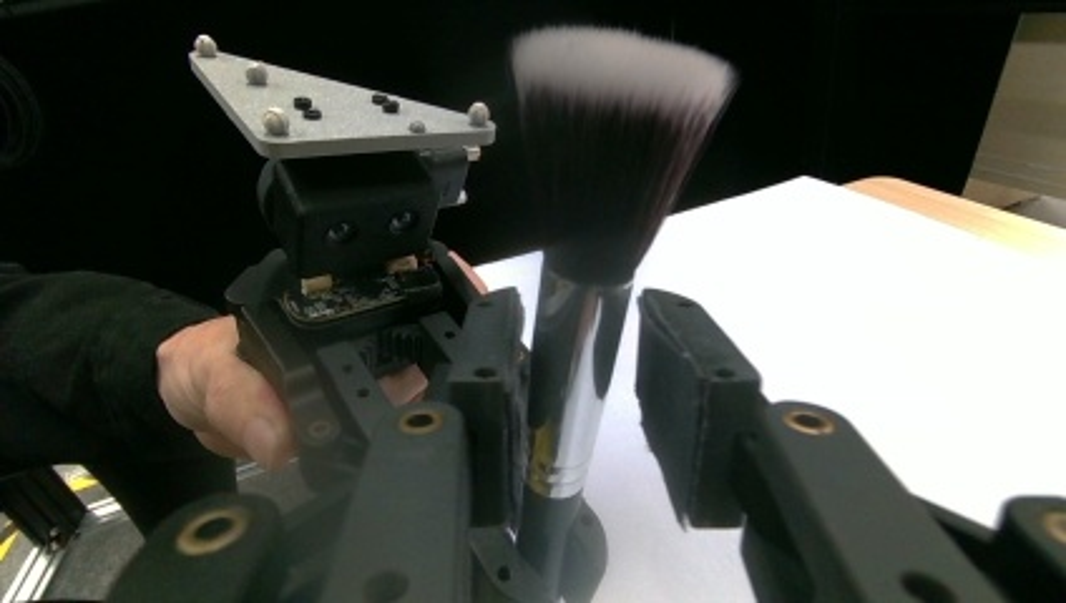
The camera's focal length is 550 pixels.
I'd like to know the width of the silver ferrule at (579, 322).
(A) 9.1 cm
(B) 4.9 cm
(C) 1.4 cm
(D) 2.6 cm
C
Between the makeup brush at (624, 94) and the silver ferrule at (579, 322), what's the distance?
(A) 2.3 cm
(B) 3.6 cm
B
